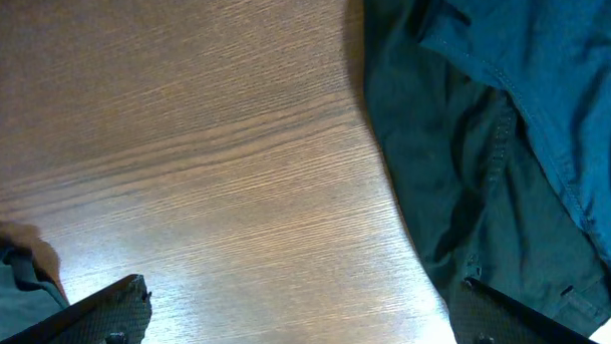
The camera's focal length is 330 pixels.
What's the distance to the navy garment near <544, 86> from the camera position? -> 198 mm
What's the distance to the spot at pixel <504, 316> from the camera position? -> 73 mm
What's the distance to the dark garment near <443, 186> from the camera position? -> 238 mm
